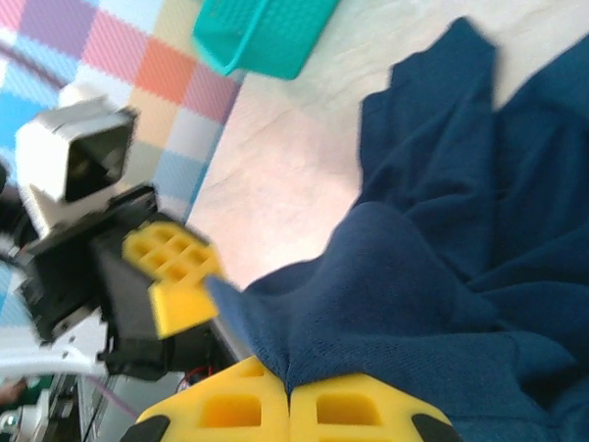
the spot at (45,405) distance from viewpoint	45.8 inches
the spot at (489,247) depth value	10.6 inches
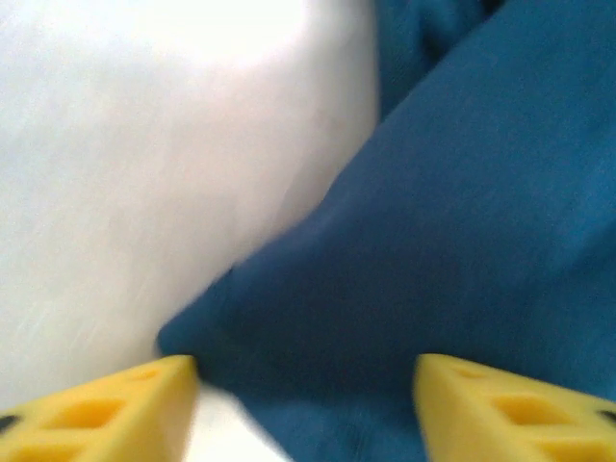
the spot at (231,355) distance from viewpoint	3.6 inches
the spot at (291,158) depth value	4.2 inches
